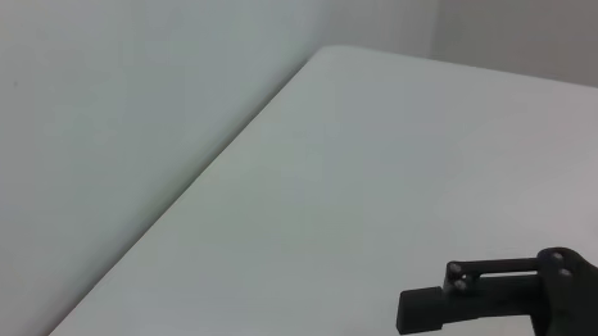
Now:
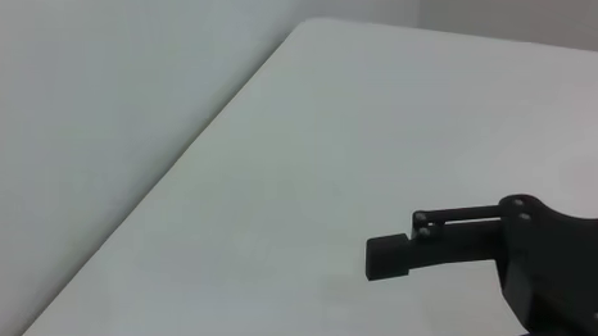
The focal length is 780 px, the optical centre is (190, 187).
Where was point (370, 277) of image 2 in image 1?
[401, 331]
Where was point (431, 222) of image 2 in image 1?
[466, 274]
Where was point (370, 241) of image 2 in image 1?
[403, 294]
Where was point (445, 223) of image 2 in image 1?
[481, 276]
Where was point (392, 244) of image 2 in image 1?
[426, 297]
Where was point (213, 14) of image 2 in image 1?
[235, 38]
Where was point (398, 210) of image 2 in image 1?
[418, 250]
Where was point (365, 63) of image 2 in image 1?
[386, 94]
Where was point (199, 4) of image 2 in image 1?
[221, 28]
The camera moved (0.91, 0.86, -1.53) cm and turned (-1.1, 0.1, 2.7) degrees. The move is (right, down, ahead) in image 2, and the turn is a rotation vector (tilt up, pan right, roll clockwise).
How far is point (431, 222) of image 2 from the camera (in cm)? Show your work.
Match in image 1: (466, 274)
Lens distortion: small
Without the rotation = (466, 274) rotated by (1.1, -0.1, -2.7) degrees = (467, 246)
Shift in x = 467 - 431 = 36 px
Pixels from centre = 467 - 190 = 277 px
Depth = (focal length · move right - pixels from centre · move ahead) / shift = (780 · 0.91 - 277 · (-1.53)) / 36 = (709.8 - (-423.81)) / 36 = 1133.61 / 36 = 31.5 cm
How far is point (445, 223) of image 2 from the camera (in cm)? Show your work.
Match in image 1: (481, 276)
Lens distortion: small
Without the rotation = (481, 276) rotated by (1.1, -0.1, -2.7) degrees = (482, 247)
Shift in x = 482 - 445 = 37 px
Pixels from centre = 482 - 190 = 292 px
Depth = (focal length · move right - pixels from centre · move ahead) / shift = (780 · 0.91 - 292 · (-1.53)) / 37 = (709.8 - (-446.76)) / 37 = 1156.56 / 37 = 31.3 cm
